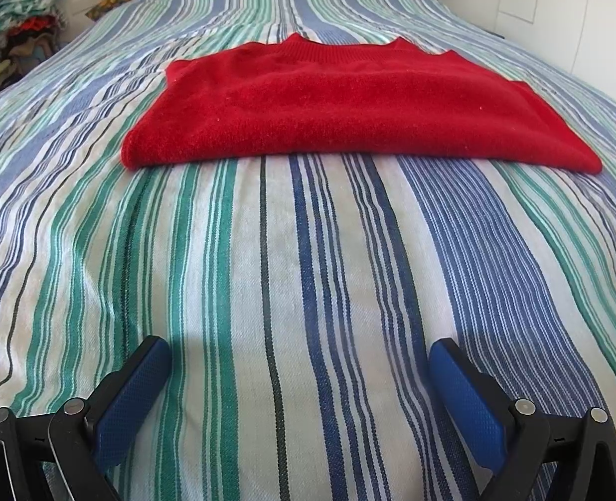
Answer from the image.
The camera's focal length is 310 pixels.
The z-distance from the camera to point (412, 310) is 0.100 m.
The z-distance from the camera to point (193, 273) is 0.104 m.
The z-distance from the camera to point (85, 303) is 0.093 m.
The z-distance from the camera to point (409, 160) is 0.156 m.
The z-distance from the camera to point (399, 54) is 0.279 m.
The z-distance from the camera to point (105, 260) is 0.105 m.
